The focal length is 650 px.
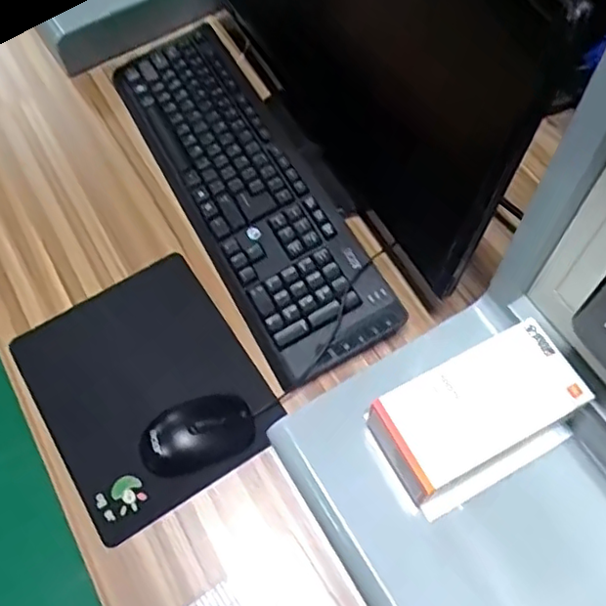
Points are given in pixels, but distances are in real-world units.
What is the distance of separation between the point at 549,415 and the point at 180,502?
336mm

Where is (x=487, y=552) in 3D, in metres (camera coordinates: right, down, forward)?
(0.170, 0.230, 0.596)

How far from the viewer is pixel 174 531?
606mm

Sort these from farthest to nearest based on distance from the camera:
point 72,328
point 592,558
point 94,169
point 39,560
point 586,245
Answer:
point 39,560 > point 94,169 > point 72,328 > point 592,558 > point 586,245

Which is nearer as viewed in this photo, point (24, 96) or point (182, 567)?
point (182, 567)

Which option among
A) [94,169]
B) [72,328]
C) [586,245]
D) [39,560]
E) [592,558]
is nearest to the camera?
[586,245]

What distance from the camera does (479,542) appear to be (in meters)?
0.598

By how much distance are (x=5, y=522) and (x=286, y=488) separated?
996 millimetres

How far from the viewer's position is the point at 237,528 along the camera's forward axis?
2.029ft

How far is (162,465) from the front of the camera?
60.7 cm

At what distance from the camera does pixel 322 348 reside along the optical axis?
0.642 meters

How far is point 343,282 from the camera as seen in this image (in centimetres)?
65.9

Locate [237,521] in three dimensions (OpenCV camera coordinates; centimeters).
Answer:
(-6.3, 20.9, 61.9)

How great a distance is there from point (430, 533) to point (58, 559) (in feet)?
3.453

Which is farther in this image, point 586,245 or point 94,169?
point 94,169

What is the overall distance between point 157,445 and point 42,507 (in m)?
0.885

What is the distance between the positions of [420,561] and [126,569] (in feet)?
0.960

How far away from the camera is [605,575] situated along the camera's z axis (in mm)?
558

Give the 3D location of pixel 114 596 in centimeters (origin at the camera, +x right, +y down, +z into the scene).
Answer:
(-18.9, 29.6, 65.1)

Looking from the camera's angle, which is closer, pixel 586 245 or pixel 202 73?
pixel 586 245

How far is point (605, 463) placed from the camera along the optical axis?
544mm

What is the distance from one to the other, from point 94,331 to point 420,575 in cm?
42.5

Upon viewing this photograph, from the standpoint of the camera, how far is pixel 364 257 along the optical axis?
2.194 feet
